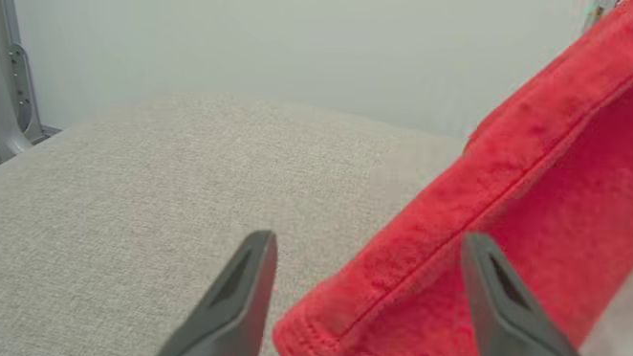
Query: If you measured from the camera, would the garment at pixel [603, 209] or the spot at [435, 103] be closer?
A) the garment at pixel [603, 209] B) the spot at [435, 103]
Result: A
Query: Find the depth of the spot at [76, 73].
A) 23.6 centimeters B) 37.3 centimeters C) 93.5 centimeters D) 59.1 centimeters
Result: C
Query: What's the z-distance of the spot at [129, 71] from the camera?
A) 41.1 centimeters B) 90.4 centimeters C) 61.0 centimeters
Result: B
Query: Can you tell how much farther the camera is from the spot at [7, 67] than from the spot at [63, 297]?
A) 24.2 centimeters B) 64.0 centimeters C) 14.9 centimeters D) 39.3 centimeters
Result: B
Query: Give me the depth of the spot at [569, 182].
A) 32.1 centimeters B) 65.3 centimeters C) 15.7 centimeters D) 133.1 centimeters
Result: C
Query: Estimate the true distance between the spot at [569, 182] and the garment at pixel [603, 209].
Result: 1.5 centimeters
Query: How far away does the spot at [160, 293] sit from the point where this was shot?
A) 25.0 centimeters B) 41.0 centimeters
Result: A
